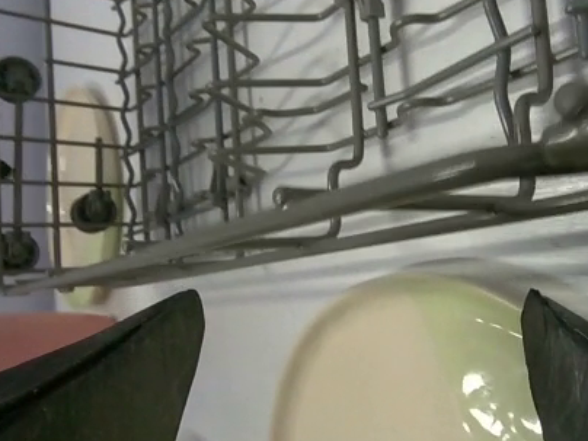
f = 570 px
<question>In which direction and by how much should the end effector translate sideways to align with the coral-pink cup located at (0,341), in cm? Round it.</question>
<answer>left: 28 cm</answer>
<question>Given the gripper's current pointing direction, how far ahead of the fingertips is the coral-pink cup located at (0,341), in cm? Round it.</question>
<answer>13 cm</answer>
